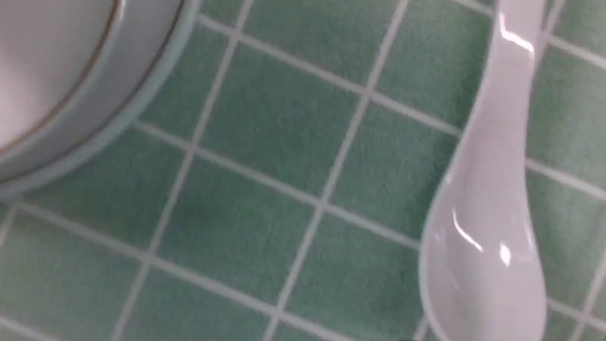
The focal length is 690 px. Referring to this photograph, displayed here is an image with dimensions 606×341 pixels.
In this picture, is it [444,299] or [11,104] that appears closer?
[11,104]

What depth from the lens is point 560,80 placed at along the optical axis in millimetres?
250

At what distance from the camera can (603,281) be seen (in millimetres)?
249

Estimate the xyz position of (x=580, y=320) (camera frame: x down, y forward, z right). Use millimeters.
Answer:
(54, 247, 98)

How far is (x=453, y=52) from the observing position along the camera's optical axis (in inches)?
9.75

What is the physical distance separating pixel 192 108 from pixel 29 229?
0.231 ft

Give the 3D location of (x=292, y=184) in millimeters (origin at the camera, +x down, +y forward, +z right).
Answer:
(5, 242, -4)

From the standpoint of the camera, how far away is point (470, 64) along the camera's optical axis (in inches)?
9.76

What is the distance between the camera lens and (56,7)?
0.718ft

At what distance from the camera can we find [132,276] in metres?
0.24

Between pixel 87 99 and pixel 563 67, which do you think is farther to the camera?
pixel 563 67

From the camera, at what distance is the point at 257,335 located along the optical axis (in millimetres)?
240

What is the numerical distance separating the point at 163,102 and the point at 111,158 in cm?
2.7

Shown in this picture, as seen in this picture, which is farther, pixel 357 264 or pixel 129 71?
pixel 357 264

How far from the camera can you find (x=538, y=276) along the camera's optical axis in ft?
0.79

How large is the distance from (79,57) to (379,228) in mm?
116

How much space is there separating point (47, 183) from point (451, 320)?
15.0 centimetres

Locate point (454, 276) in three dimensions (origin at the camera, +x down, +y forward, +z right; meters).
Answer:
(0.037, 0.243, 0.053)

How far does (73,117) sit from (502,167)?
144mm

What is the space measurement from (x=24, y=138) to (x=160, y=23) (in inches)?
2.22

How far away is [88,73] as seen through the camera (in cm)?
21.7
